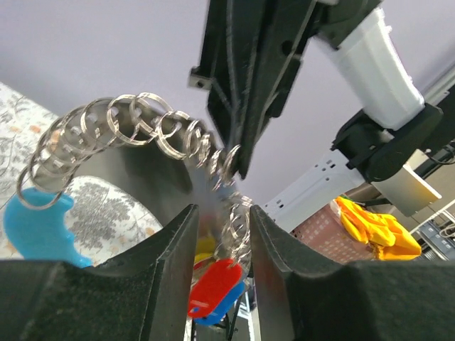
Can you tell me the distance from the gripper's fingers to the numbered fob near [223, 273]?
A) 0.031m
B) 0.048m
B)
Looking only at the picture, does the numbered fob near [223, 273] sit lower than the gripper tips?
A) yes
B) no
A)
